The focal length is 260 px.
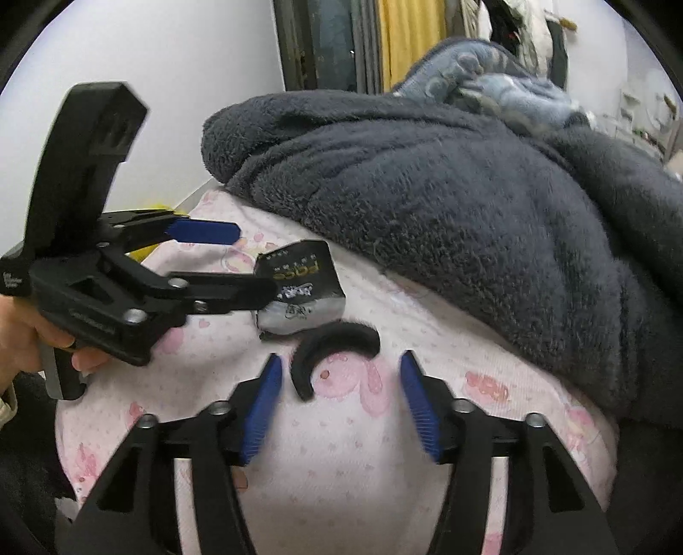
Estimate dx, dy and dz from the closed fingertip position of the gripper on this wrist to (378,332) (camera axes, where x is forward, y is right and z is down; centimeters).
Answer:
(2.4, 2.1, -1.0)

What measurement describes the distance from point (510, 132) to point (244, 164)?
342 millimetres

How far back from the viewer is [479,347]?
0.462 feet

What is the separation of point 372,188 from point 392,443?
0.155 meters

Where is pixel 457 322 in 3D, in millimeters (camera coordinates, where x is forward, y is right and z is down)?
(156, 75, 22)

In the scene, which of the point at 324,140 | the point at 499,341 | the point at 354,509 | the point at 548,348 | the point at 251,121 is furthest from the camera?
the point at 251,121

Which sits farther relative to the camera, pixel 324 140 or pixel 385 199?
pixel 324 140

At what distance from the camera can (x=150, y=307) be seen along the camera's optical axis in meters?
0.074

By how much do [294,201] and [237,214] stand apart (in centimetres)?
7.3

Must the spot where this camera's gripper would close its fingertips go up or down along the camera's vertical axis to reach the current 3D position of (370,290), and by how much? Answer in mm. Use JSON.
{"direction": "up", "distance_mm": 35}

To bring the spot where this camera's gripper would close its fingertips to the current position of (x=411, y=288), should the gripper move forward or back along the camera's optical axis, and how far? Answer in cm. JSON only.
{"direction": "forward", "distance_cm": 4.8}

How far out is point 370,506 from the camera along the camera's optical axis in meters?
0.085

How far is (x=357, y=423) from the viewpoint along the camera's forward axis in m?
0.115

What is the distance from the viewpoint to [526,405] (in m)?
0.106

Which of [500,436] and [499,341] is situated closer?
[500,436]

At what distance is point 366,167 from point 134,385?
0.224m

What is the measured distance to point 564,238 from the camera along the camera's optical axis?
0.109m

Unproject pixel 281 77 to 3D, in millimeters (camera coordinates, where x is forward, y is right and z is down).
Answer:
(1689, -513, -1828)

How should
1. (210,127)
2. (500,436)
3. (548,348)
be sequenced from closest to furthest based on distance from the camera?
(500,436) → (548,348) → (210,127)

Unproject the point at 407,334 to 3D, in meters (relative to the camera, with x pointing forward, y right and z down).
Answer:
(0.152, 0.040, 0.027)

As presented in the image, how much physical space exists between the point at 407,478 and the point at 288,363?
0.291 ft

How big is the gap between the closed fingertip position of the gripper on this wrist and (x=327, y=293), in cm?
3.9

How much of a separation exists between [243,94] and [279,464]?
2029mm

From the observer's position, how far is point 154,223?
14.2cm

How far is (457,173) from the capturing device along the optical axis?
14.9 cm

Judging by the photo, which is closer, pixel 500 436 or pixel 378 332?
pixel 500 436

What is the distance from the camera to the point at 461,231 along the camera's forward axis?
0.133m
